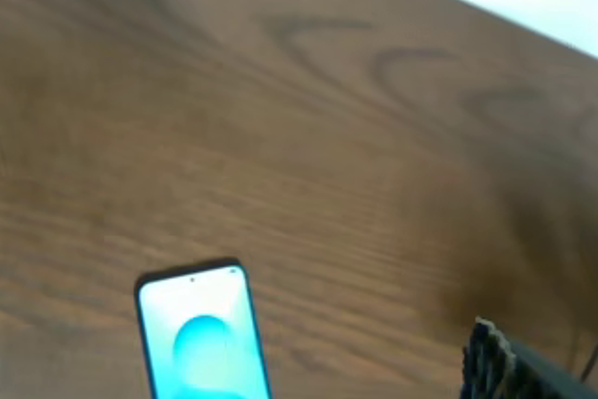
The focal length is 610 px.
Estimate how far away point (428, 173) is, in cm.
49.9
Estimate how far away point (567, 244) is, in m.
0.542
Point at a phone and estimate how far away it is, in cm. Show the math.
Position in the image: (199, 336)
Endpoints: (153, 393), (264, 371)
Apparent size = sqrt((264 - 153)^2 + (393 - 371)^2) = 113 px
Physical size ≈ 7.3 cm
Depth = focal length * physical size / apparent size = 610 * 7.3 / 113 = 39.4 cm
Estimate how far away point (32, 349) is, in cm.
34.5
